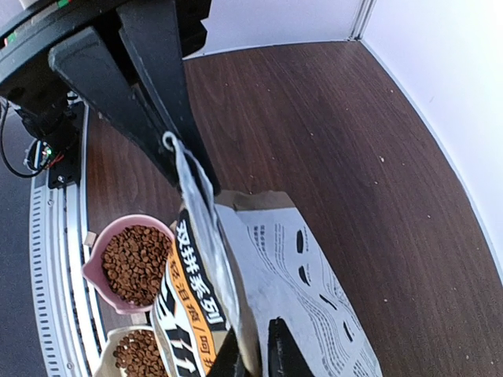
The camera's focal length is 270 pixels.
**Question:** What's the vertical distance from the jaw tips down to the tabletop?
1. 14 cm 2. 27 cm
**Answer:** 2

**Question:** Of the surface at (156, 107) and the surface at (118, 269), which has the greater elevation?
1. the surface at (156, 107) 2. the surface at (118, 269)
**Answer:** 1

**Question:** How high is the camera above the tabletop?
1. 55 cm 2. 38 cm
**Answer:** 2

